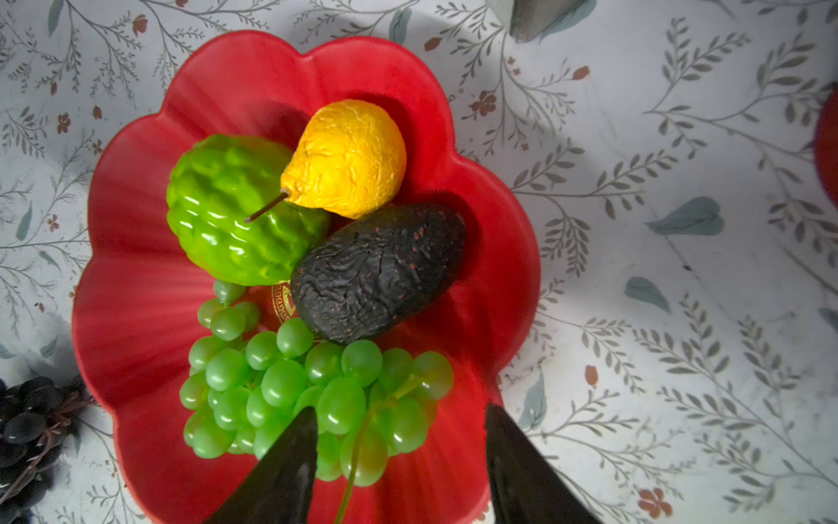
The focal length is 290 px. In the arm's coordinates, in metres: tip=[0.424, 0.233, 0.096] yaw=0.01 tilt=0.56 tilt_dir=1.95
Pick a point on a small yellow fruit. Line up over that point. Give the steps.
Small yellow fruit: at (345, 171)
Going straight down, the gripper lands at: (412, 395)
Error right in the picture ≈ -0.028 m
Error up in the picture ≈ 0.085 m
Picture right, in the arm's axes = (cos(yaw), sin(yaw)) = (cos(0.01), sin(0.01)) = (1.000, 0.010)
Picture up, in the arm's axes = (-sin(yaw), cos(yaw)) = (-0.010, 1.000)
Move = error right * picture right + error up * picture up = -0.028 * (1.000, 0.010) + 0.085 * (-0.010, 1.000) = (-0.029, 0.085) m
New position = tip + move = (0.424, 0.233) + (-0.029, 0.085) = (0.395, 0.318) m
Distance to move = sqrt((-0.029)^2 + 0.085^2) = 0.090 m
Lined up before moving (within 0.02 m)? 0.090 >= 0.02, so no
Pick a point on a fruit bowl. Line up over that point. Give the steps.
Fruit bowl: at (245, 88)
Going straight down, the gripper lands at: (412, 395)
Error right in the picture ≈ -0.097 m
Error up in the picture ≈ 0.140 m
Picture right, in the arm's axes = (cos(yaw), sin(yaw)) = (cos(0.01), sin(0.01)) = (1.000, 0.010)
Picture up, in the arm's axes = (-sin(yaw), cos(yaw)) = (-0.010, 1.000)
Move = error right * picture right + error up * picture up = -0.097 * (1.000, 0.010) + 0.140 * (-0.010, 1.000) = (-0.098, 0.139) m
New position = tip + move = (0.424, 0.233) + (-0.098, 0.139) = (0.326, 0.372) m
Distance to move = sqrt((-0.098)^2 + 0.139^2) = 0.170 m
Lined up before moving (within 0.02 m)? 0.170 >= 0.02, so no
